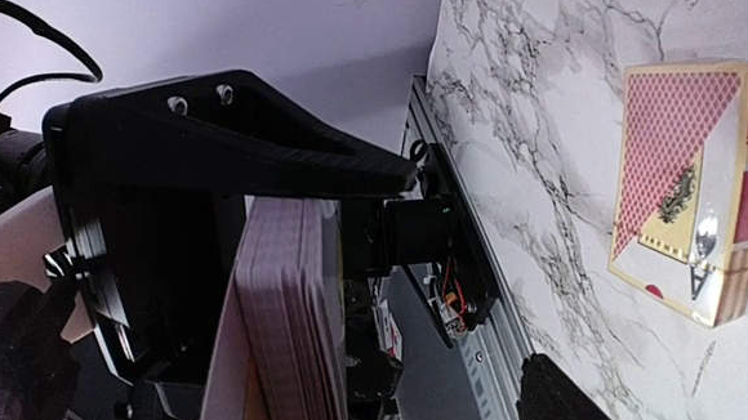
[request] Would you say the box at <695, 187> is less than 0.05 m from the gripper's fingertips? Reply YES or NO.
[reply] NO
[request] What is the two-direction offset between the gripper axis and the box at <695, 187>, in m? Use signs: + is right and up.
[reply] +0.105, +0.021
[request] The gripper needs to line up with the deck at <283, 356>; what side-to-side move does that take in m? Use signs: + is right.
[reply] -0.020
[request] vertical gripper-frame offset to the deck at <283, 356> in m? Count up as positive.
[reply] +0.027
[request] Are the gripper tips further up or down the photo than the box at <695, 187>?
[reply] down
